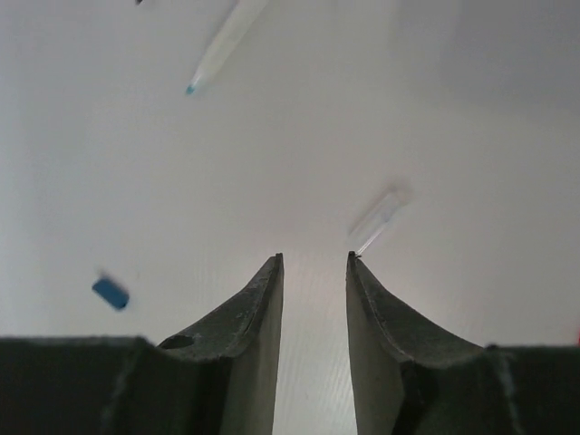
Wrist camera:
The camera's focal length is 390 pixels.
- Compute the depth of pixel x=306, y=403 in camera coordinates.
- The camera is 28.5cm from pixel x=306, y=403.
- Between pixel x=314, y=404 and pixel x=236, y=317, what's closest to the camera?
- It looks like pixel x=236, y=317 is nearer.
- Find the distance between pixel x=70, y=136 and the camera.
- 30.1cm or so.
- Of pixel x=265, y=101 and pixel x=63, y=72, which is a longer way from the camera?
- Pixel x=63, y=72 is deeper.
- Can you tell how far pixel x=29, y=371 is from the camera?
- Close to 3.4cm.
- Please give distance of pixel x=265, y=101 from pixel x=63, y=72.
- Around 16.0cm, point to point.
